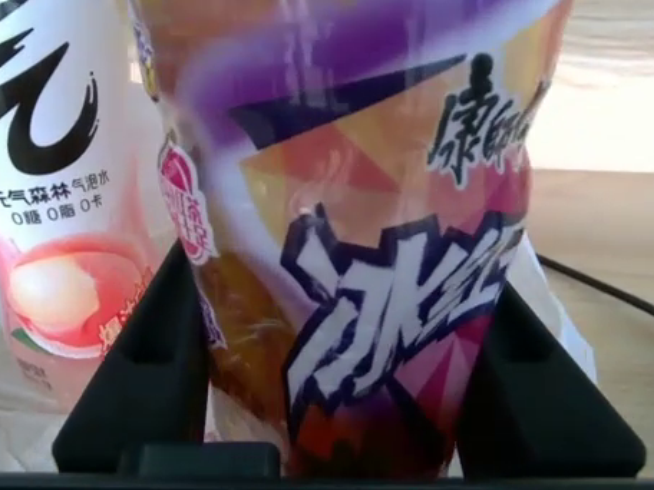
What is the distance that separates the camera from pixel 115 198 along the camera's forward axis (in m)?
0.146

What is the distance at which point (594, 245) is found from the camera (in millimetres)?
309

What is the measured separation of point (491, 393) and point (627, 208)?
0.331 meters

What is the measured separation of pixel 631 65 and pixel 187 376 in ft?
1.352

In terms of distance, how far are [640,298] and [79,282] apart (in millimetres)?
274

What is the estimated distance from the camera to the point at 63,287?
149 mm

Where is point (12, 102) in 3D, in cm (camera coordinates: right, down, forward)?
(-7.9, -3.6, 11.2)

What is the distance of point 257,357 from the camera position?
7.8cm

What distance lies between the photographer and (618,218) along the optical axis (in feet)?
1.109

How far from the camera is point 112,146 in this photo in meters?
0.137

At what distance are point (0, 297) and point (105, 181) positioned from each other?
0.059 m

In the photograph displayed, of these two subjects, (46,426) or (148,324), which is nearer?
(148,324)

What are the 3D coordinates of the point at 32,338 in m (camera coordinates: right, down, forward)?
(-0.103, 0.033, 0.157)

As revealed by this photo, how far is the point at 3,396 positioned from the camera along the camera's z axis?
17.7 centimetres

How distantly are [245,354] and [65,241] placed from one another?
9.4cm

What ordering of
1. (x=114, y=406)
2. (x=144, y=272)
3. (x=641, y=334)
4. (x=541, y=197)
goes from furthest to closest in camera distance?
1. (x=541, y=197)
2. (x=641, y=334)
3. (x=144, y=272)
4. (x=114, y=406)

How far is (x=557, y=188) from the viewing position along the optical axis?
377mm

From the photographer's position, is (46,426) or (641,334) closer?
(46,426)

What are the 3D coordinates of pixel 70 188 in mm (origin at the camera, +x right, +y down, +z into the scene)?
(-75, -17, 132)

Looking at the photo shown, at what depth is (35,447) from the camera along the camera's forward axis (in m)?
0.170

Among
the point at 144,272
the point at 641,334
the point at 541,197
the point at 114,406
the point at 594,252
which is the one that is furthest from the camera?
the point at 541,197

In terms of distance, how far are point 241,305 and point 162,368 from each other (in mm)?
18
